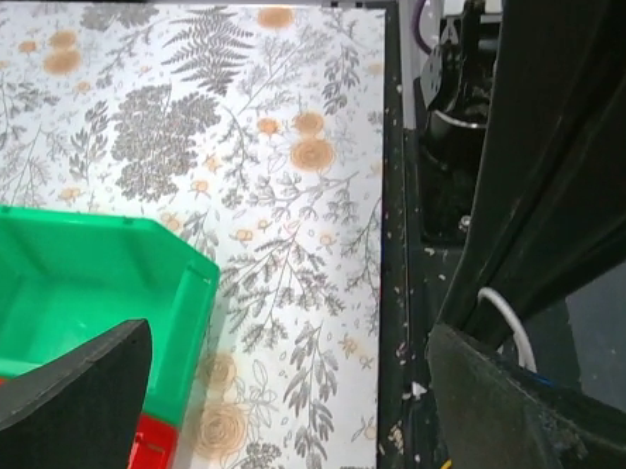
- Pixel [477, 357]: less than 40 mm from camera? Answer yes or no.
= No
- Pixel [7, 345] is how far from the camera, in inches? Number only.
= 16
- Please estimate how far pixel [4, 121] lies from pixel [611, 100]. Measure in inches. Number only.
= 22
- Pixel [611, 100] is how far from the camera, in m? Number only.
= 0.11
